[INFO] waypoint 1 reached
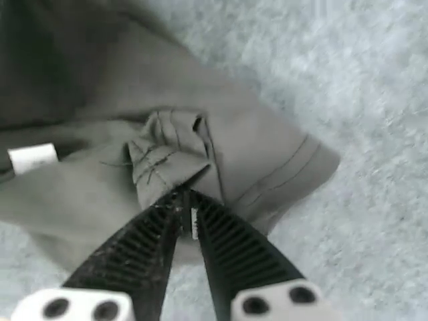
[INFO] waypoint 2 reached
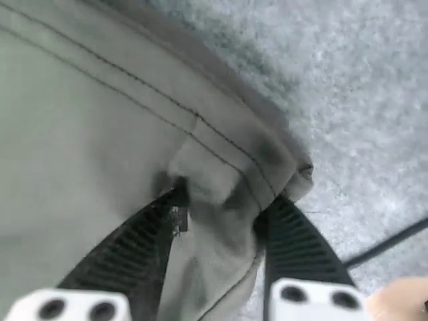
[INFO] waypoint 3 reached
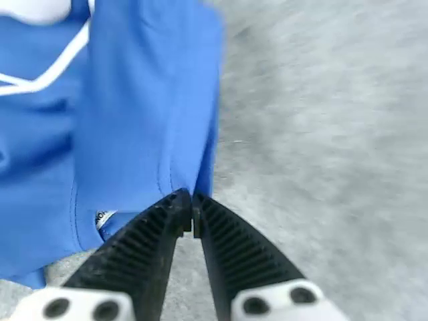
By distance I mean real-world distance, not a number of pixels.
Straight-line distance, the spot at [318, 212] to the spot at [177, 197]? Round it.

around 0.15m

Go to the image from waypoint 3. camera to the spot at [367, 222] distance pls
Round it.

around 0.24m

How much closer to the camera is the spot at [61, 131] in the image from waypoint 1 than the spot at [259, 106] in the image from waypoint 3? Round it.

0.06m

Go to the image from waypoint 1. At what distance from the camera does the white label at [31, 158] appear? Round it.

around 0.15m

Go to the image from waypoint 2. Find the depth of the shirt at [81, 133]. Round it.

around 0.12m

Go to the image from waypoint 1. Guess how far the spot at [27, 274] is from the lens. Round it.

around 0.19m

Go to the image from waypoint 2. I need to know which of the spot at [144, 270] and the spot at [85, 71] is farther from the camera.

the spot at [85, 71]

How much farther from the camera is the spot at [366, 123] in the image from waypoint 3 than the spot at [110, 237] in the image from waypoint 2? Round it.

0.12m

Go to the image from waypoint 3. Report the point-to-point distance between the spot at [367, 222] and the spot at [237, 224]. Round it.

around 0.18m

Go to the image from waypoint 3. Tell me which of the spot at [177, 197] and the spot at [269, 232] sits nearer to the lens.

the spot at [177, 197]

